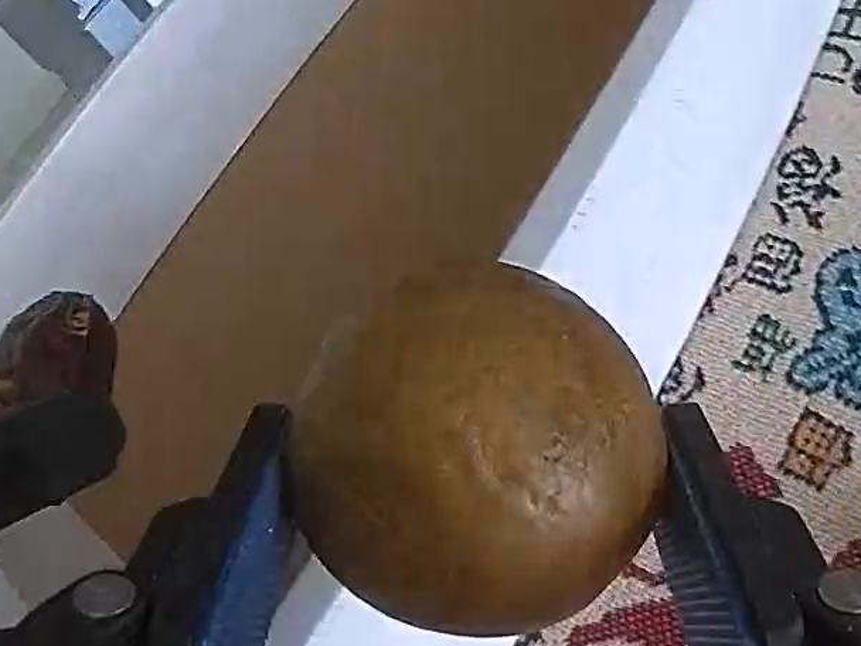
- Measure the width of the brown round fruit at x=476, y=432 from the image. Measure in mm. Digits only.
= 46
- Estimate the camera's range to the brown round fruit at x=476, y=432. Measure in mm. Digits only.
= 95
